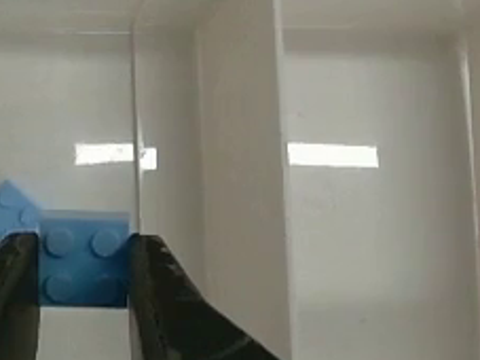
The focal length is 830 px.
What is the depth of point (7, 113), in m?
0.240
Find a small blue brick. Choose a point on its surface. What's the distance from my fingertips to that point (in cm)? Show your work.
Where the fingertips would meet: pixel (95, 252), depth ≈ 14.9 cm
Small blue brick: pixel (83, 246), depth ≈ 14.8 cm
Ahead = object depth − fingertip depth = 14.8 − 14.9 = -0.1 cm
Right of the fingertips ≈ -0.2 cm
Down from the fingertips ≈ -0.1 cm
Total distance = √(ahead² + right² + down²) = √((-0.1)² + (-0.2)² + (-0.1)²) = 0.2 cm
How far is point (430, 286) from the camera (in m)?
0.255
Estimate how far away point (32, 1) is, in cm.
21.4
